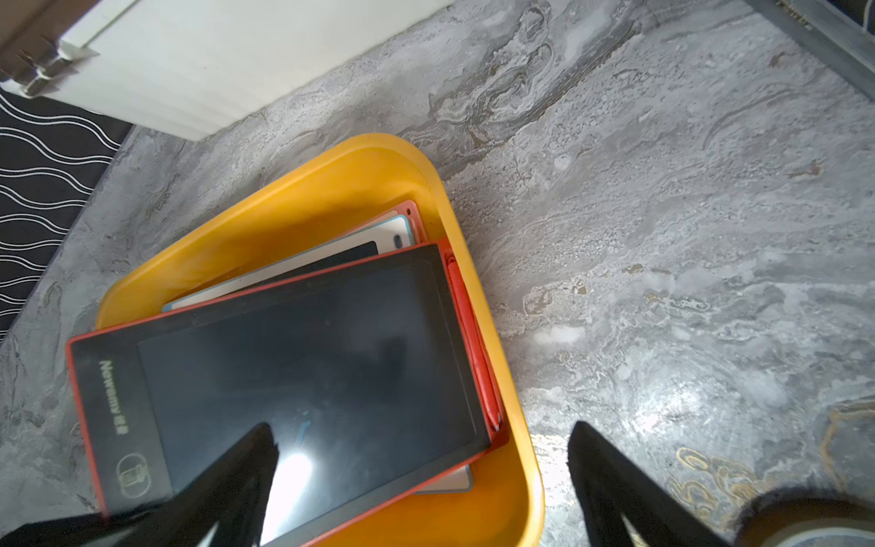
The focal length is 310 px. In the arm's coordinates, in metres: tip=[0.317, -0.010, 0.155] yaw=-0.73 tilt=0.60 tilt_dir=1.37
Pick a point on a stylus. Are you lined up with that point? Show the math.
Stylus: at (487, 390)
Going straight down, the gripper lands at: (480, 365)
Gap right in the image ≈ 0.003 m
Gap up in the image ≈ -0.014 m
Image right, in the arm's axes = (cos(yaw), sin(yaw)) = (cos(-0.73), sin(-0.73)) = (0.745, -0.667)
Image up, in the arm's axes = (-sin(yaw), cos(yaw)) = (0.667, 0.745)
Move = gap right * image right + gap up * image up = 0.003 * (0.745, -0.667) + (-0.014) * (0.667, 0.745) = (-0.007, -0.012) m
Target = tip + move = (0.317, -0.010) + (-0.007, -0.012) = (0.310, -0.022) m
Length of the move = sqrt((-0.007)^2 + (-0.012)^2) = 0.014 m
Lined up (within 0.02 m)? 0.014 < 0.02, so yes
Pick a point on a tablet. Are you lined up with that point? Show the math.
Tablet: at (329, 354)
Going straight down, the gripper lands at: (480, 365)
Gap right in the image ≈ -0.087 m
Gap up in the image ≈ 0.007 m
Image right, in the arm's axes = (cos(yaw), sin(yaw)) = (cos(-0.73), sin(-0.73)) = (0.745, -0.667)
Image up, in the arm's axes = (-sin(yaw), cos(yaw)) = (0.667, 0.745)
Move = gap right * image right + gap up * image up = -0.087 * (0.745, -0.667) + 0.007 * (0.667, 0.745) = (-0.060, 0.063) m
Target = tip + move = (0.317, -0.010) + (-0.060, 0.063) = (0.257, 0.053) m
Length of the move = sqrt((-0.060)^2 + 0.063^2) = 0.087 m
Lined up (within 0.02 m)? 0.087 >= 0.02, so no
